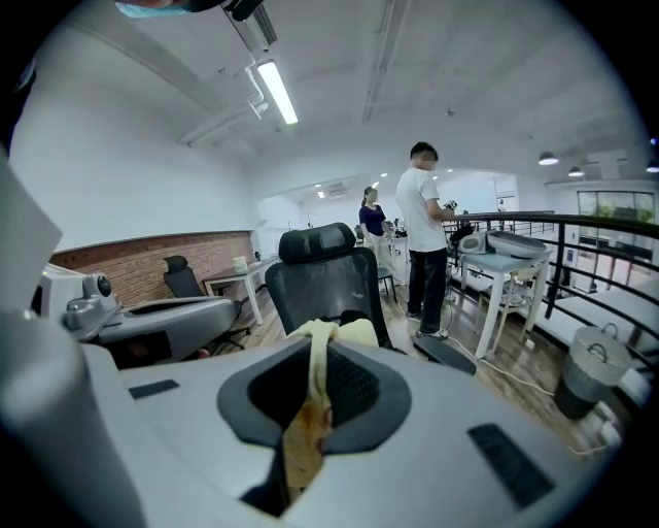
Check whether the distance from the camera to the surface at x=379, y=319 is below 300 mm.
no
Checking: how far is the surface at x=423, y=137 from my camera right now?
2515 mm
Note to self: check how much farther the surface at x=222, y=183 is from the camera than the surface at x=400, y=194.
1082 mm
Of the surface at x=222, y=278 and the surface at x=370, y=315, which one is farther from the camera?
the surface at x=222, y=278
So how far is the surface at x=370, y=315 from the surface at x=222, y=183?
2989 mm
